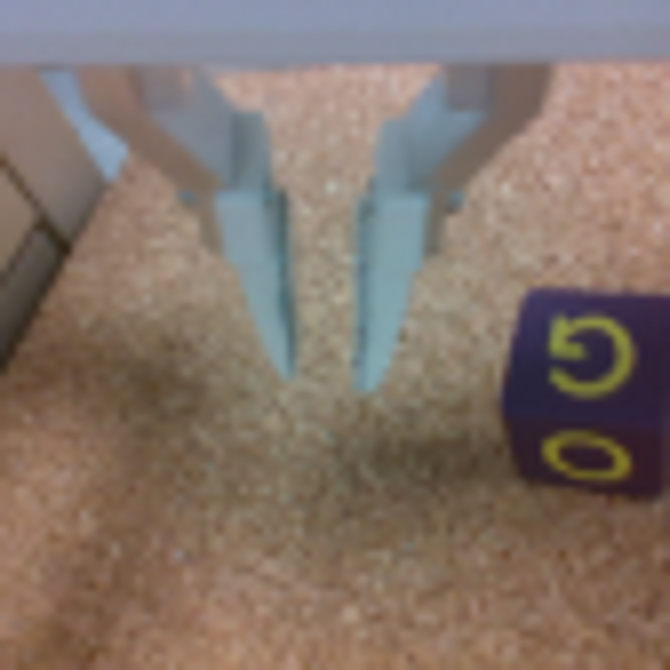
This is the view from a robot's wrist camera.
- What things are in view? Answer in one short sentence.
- I can see my gripper's two fingers, a dark purple cube with yellow symbols, a speckled brown surface, and part of a tan object at the left edge.
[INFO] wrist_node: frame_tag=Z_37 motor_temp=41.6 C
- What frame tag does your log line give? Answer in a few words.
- The frame tag is Z_37.
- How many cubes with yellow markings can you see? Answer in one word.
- One
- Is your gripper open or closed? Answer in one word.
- Open
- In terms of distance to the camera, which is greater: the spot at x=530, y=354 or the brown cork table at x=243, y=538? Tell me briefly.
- The brown cork table at x=243, y=538, I'd say.
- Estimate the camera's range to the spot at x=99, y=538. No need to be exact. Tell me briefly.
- Maybe 23 cm.
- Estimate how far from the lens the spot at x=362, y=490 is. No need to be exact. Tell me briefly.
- It's roughly 22 cm from the lens.
